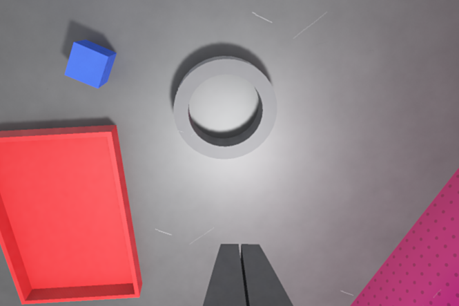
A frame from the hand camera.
Input: How far sideways must you move the gripper to be aligned with the block at column 90, row 63? (Unit: centimeters) Number only. Use signs: + is left.
Output: +12.4
Input: Left/right offset of the tray at column 60, row 211 with respect to the end effector? (Unit: centimeters) Number only. Count left as positive.
Output: +19.5
Input: The gripper needs to line up with the roll of tape at column 240, row 140; what side-to-side move does that take? (Unit: centimeters) Number only. Positive means left.
Output: -1.9
Input: Which gripper-frame move puts the fingers right at pixel column 193, row 42? (Unit: centimeters) Number only. Count left and down and forward as positive.
Output: (+3.1, -6.1, +23.3)
Input: In the gripper frame, how far must I translate up or down so I'm aligned with the block at column 90, row 63? (Unit: centimeters) Number only. Positive means down.
Output: -4.6
